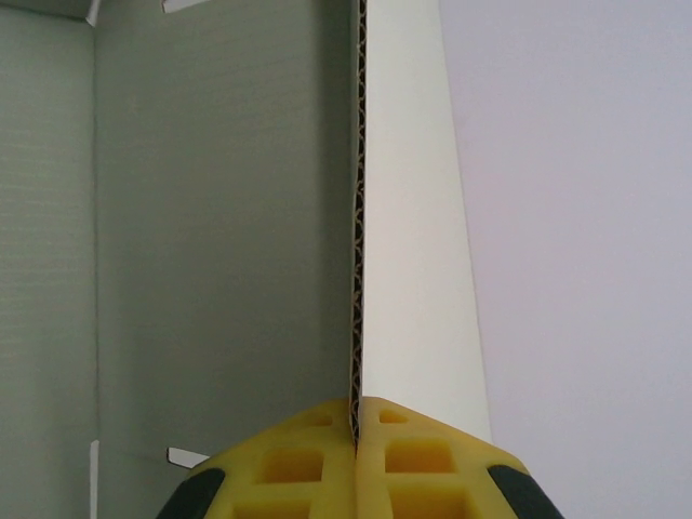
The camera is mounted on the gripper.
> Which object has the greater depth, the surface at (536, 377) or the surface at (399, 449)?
the surface at (536, 377)
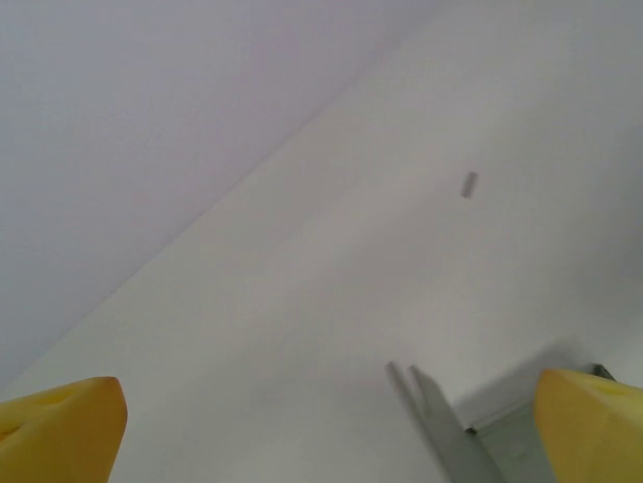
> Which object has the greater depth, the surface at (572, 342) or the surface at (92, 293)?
the surface at (92, 293)
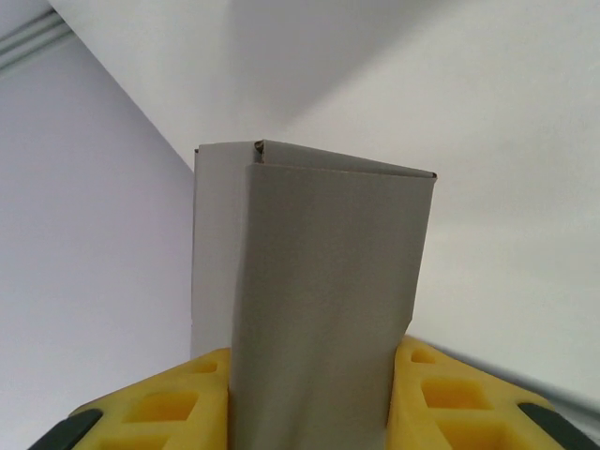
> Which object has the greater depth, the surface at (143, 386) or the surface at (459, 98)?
the surface at (459, 98)
